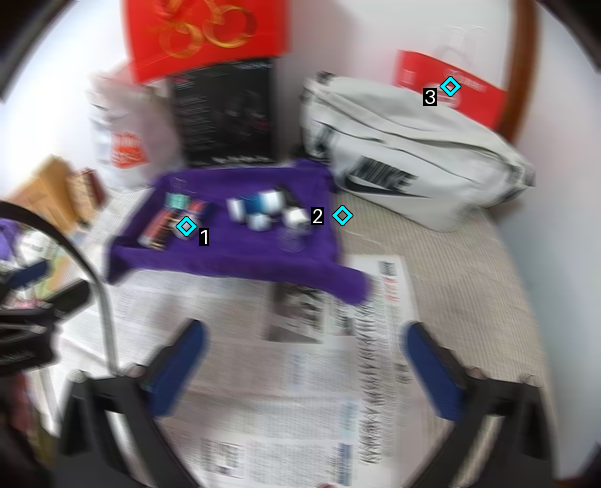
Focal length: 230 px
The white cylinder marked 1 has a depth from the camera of 308 millimetres.
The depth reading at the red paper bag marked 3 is 280 millimetres.
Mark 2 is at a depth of 363 millimetres.
